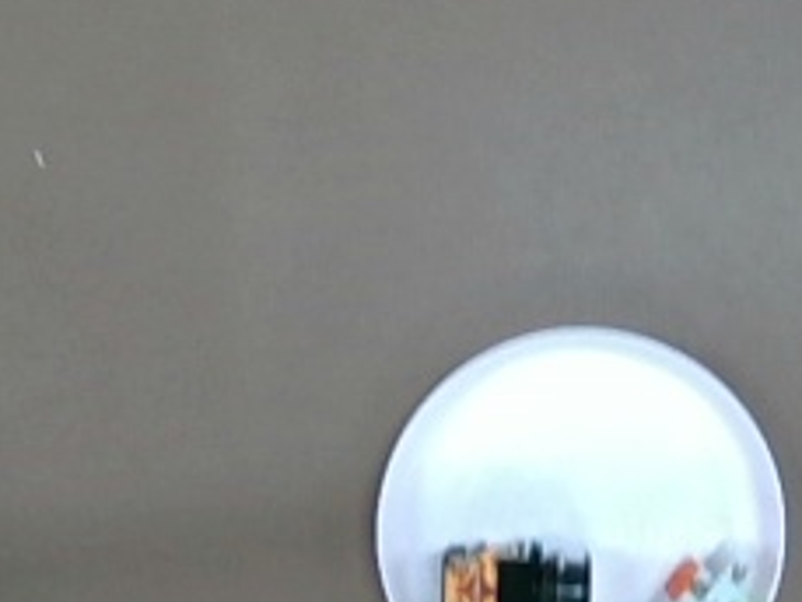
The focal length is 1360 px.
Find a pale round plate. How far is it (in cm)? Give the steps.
Location: (597, 442)
Opposite edges: (376, 533), (782, 533)
Size in pixels = 782 - 376 = 406 px
True size ≈ 18.5 cm
Depth = focal length · true size / size in pixels = 1360 · 18.5 / 406 = 62.0 cm
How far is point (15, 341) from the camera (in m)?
0.62
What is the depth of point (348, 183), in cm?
61.3
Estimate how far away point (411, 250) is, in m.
0.62
